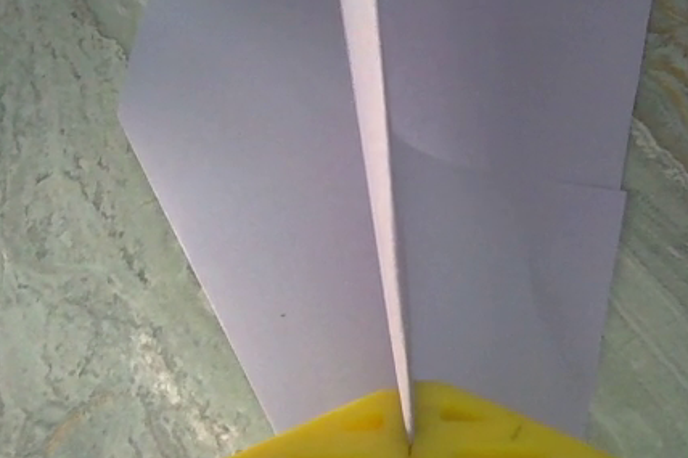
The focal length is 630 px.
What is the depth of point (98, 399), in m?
0.116
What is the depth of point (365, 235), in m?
0.111
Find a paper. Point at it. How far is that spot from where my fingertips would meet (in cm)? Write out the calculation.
Where the fingertips would meet: at (411, 418), depth ≈ 9.3 cm
Paper: at (436, 211), depth ≈ 10.9 cm
Ahead = object depth - fingertip depth = 10.9 - 9.3 = 1.6 cm
Right of the fingertips ≈ 0.5 cm
Down from the fingertips ≈ -3.0 cm
Total distance = √(ahead² + right² + down²) = √(1.6² + 0.5² + (-3.0)²) = 3.4 cm
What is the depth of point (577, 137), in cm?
10.7
